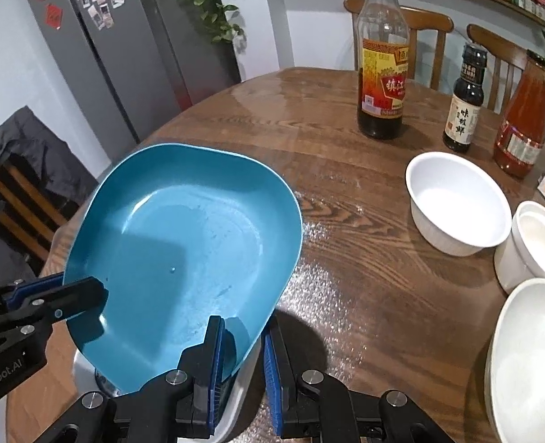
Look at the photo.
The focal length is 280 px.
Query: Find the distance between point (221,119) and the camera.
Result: Roughly 43 centimetres
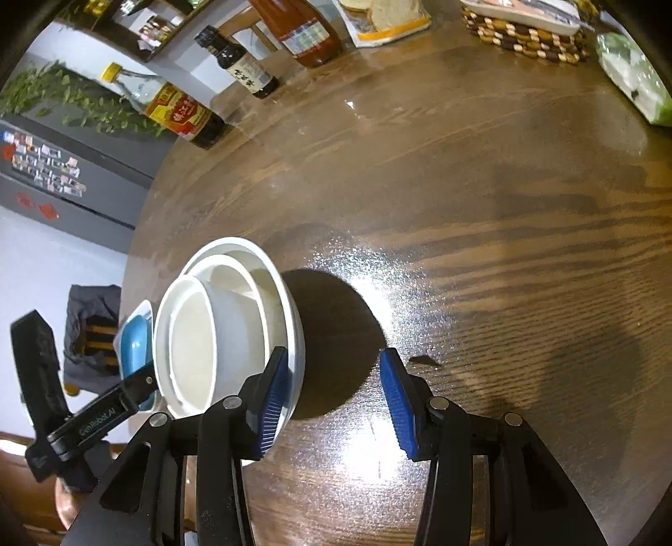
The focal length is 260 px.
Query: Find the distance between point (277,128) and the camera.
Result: Roughly 26 centimetres
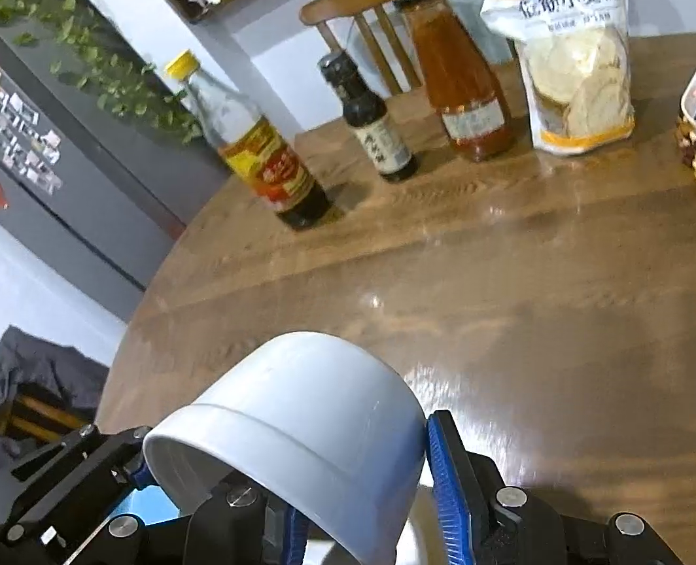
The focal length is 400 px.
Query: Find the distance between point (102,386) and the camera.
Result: Roughly 96 centimetres
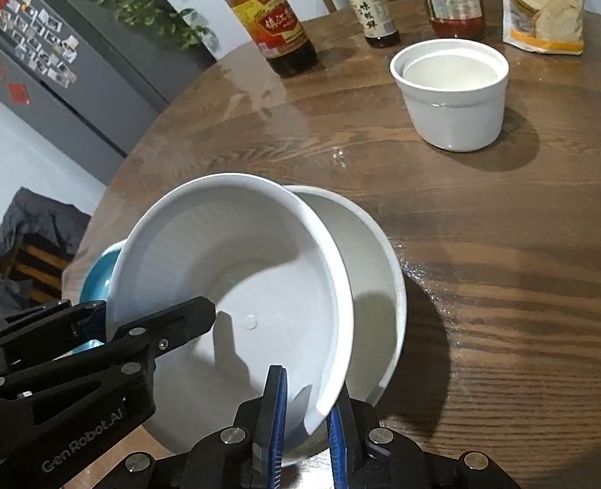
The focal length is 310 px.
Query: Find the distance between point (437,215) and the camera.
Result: Roughly 19 centimetres
